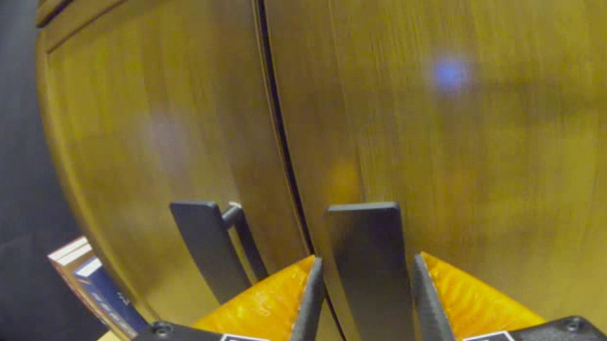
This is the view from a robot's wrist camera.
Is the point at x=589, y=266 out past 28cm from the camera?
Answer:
Nope
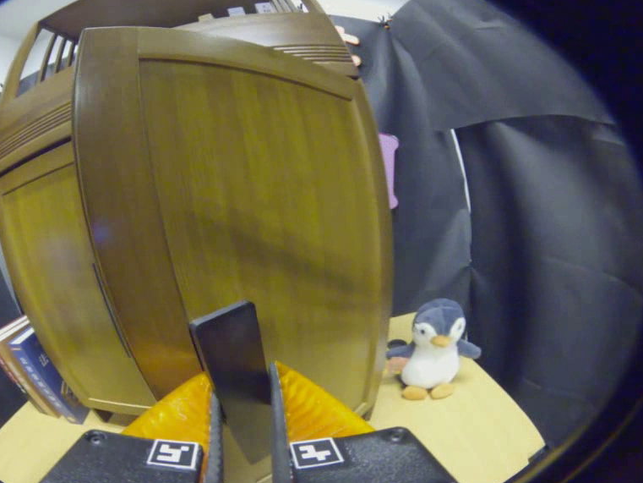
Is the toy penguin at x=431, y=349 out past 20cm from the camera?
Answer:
Yep
